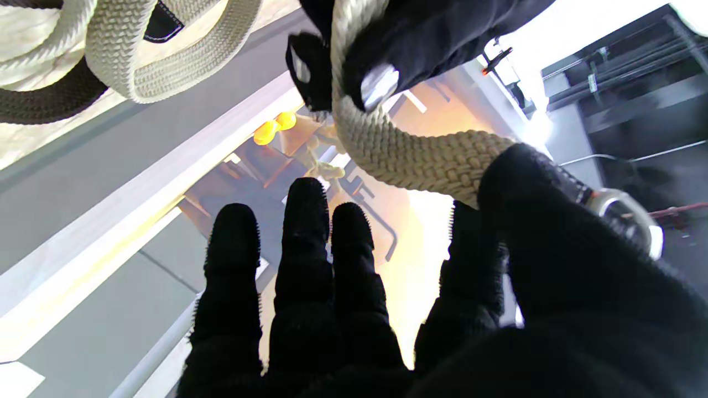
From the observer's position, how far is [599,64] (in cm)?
350.7

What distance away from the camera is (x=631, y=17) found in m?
3.250

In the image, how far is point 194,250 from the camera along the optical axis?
0.385 m

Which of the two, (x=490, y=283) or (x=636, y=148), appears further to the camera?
(x=636, y=148)

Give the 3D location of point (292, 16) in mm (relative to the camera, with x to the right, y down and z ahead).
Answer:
(-127, -378, 622)

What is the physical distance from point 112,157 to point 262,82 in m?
0.260

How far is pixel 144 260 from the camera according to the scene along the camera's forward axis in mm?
353

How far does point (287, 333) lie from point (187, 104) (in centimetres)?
45.6

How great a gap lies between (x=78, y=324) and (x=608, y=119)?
421.4cm

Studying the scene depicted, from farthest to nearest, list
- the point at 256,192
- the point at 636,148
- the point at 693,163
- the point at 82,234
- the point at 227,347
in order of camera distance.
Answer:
the point at 636,148 → the point at 693,163 → the point at 256,192 → the point at 82,234 → the point at 227,347

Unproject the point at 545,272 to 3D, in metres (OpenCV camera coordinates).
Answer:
(0.038, 0.015, 0.060)

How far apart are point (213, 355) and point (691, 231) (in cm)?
373.5

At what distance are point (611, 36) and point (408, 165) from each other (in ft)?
15.857

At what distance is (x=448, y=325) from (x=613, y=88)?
14.480 ft

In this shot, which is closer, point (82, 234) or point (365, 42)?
point (365, 42)

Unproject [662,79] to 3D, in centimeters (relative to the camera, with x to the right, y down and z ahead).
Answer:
(309.7, -120.3, 296.6)

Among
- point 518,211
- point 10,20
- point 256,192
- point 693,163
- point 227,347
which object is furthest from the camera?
point 693,163

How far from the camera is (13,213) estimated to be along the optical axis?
30.4 cm

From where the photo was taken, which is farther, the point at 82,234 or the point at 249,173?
the point at 249,173

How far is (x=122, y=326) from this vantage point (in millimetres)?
322

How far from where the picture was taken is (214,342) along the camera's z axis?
9.2cm

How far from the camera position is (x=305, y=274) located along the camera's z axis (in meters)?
0.101

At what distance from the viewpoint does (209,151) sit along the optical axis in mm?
436
